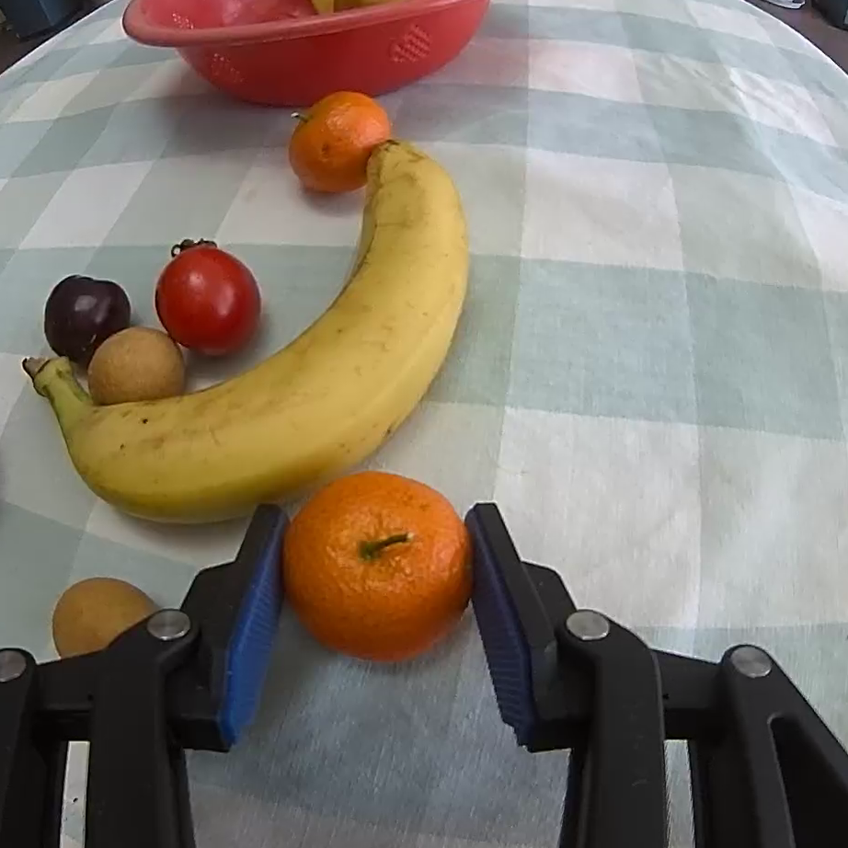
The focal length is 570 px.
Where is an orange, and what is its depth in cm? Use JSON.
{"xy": [374, 558], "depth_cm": 9.7}
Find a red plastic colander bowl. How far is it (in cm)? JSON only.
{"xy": [232, 10], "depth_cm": 26.7}
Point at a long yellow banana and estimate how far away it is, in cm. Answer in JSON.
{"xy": [232, 446], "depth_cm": 11.8}
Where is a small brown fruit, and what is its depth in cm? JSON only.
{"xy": [140, 363], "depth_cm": 14.2}
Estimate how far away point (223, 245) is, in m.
0.190
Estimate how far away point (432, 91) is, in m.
0.223
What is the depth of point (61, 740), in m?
0.063
